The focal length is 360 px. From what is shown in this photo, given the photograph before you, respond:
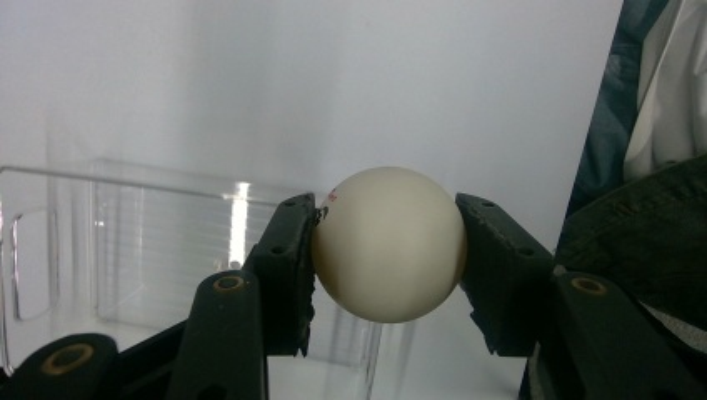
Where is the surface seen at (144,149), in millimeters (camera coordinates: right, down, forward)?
(-176, -43, 302)

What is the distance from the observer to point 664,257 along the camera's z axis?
405 millimetres

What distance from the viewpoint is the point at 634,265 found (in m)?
0.453

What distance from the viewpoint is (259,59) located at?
278 mm

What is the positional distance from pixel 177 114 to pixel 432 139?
206mm

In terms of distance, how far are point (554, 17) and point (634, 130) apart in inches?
6.17

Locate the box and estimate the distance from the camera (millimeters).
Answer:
(140, 249), 319 millimeters

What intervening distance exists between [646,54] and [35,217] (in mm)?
575

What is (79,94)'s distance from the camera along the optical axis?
0.978ft

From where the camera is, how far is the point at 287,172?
29.4cm

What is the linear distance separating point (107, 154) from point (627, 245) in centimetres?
55.3

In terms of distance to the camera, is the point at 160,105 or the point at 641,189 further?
the point at 641,189

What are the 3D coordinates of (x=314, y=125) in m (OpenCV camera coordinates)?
(-0.031, -0.058, 0.284)

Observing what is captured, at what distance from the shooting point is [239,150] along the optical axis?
0.965 feet

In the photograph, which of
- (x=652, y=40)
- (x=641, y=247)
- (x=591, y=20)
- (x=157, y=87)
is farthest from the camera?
(x=641, y=247)

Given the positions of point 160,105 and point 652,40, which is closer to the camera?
point 160,105

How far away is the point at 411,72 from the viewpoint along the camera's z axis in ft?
0.884

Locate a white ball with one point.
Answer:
(389, 242)

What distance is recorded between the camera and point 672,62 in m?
0.309
